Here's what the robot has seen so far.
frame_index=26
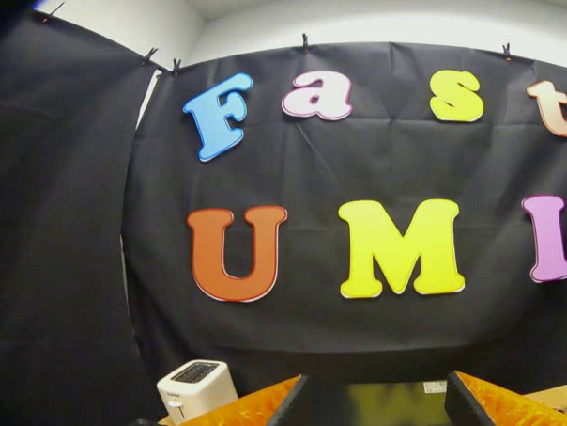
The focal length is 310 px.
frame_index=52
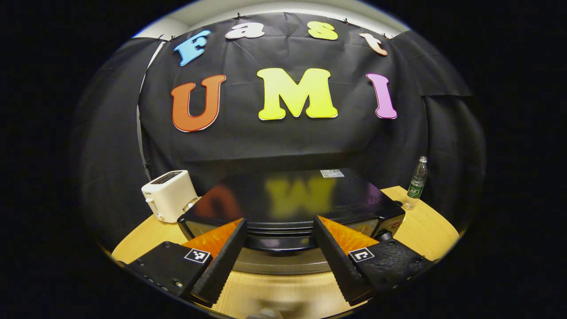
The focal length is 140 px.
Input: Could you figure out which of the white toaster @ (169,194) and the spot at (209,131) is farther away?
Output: The spot at (209,131).
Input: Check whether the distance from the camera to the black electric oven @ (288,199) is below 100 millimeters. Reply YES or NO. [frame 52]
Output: NO.
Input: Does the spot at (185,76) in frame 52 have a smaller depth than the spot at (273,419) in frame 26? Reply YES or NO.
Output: NO.
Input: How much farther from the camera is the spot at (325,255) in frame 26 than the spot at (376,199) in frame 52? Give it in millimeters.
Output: 583 millimeters.
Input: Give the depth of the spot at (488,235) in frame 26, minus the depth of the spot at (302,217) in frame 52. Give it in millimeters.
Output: 489 millimeters.
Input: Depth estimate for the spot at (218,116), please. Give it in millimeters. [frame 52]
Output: 505 millimeters.
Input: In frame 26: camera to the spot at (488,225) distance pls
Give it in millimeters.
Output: 655 millimeters.
